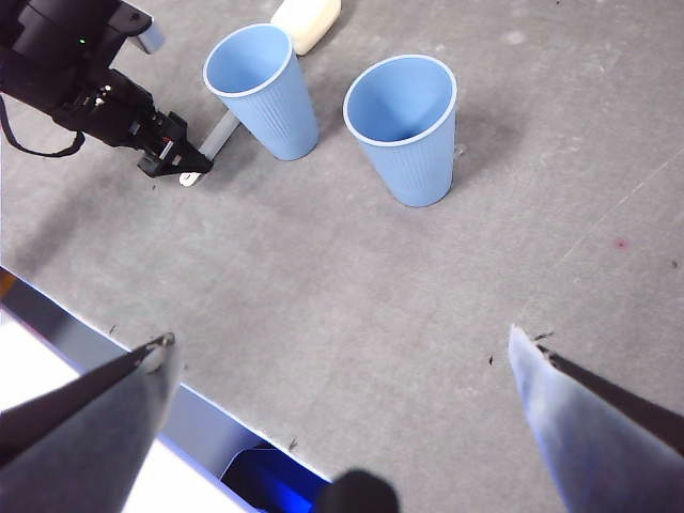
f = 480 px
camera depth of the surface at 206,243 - 19.1 in
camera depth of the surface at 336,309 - 16.3 in
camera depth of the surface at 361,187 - 18.1 in
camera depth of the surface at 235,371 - 16.3 in
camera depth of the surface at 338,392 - 15.0 in
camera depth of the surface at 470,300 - 15.1 in
